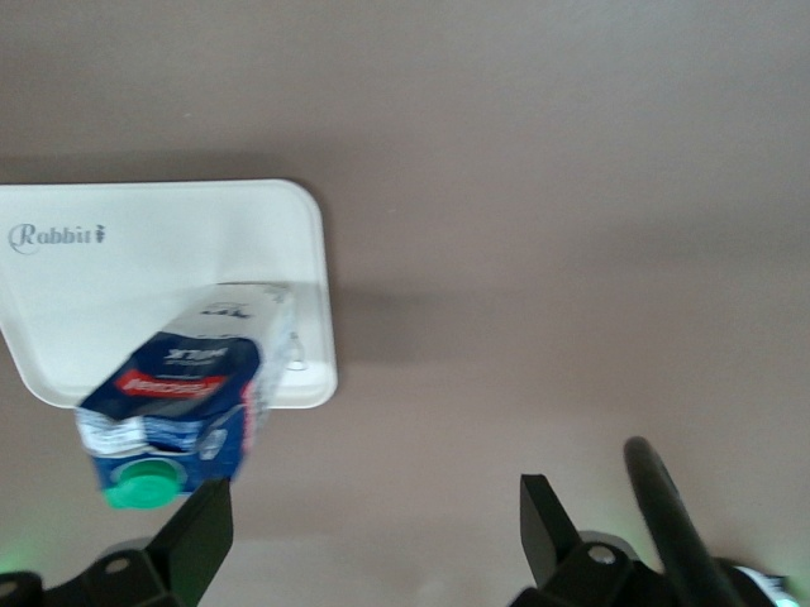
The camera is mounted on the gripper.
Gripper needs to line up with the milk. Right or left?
left
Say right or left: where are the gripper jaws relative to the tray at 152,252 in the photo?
right
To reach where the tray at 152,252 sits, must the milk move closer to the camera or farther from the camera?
farther
